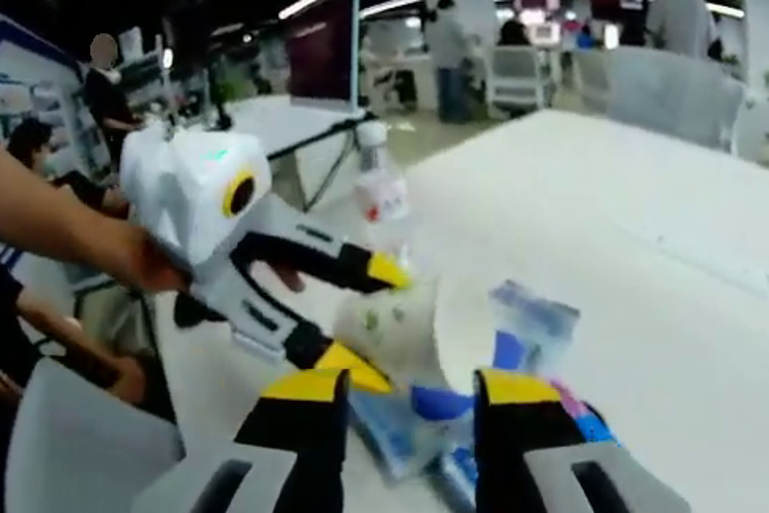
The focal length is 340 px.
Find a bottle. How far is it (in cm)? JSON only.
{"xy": [380, 192], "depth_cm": 38.1}
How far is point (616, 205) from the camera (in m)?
0.47
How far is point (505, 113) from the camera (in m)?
3.16
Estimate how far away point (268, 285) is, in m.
0.42
